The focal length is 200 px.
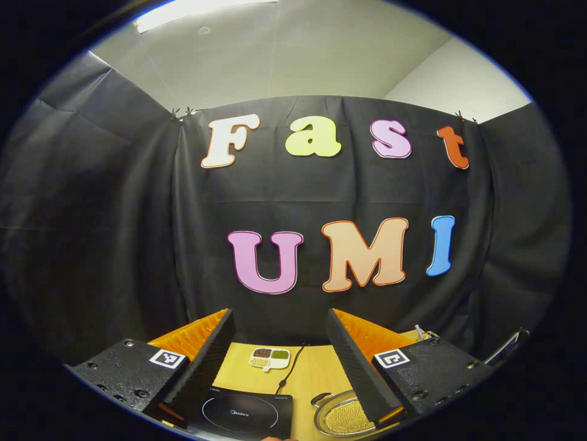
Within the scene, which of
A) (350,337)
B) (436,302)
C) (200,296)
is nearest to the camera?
(350,337)

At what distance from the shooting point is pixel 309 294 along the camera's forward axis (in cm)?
71.2

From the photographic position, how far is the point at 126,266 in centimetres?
46.4

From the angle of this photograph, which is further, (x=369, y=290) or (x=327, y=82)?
(x=327, y=82)

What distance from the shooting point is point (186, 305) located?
2.503ft

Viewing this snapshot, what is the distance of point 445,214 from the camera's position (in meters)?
0.647

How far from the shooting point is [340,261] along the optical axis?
26.80 inches

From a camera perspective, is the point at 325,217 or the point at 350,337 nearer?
the point at 350,337

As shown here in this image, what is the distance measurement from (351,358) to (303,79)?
236.5 centimetres

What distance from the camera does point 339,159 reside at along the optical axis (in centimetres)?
71.0

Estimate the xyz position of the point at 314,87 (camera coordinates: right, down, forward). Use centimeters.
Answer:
(27.0, -170.4, 173.6)

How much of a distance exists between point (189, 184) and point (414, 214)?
964 mm

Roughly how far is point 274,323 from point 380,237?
588 millimetres

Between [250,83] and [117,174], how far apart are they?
190.7 cm

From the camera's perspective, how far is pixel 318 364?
0.553 m

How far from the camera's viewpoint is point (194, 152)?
792mm

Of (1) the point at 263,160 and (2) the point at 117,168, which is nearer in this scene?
(2) the point at 117,168

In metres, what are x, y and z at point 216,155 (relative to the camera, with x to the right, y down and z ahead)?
(-0.337, -0.332, 0.779)

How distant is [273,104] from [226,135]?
28.1 centimetres

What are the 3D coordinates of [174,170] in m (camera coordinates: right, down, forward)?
(-0.562, -0.275, 0.781)

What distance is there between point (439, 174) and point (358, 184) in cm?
40.9

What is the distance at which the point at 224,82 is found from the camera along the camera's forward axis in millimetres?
1506

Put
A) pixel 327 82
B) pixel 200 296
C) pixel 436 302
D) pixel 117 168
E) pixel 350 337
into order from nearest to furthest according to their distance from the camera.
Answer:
pixel 350 337, pixel 117 168, pixel 436 302, pixel 200 296, pixel 327 82
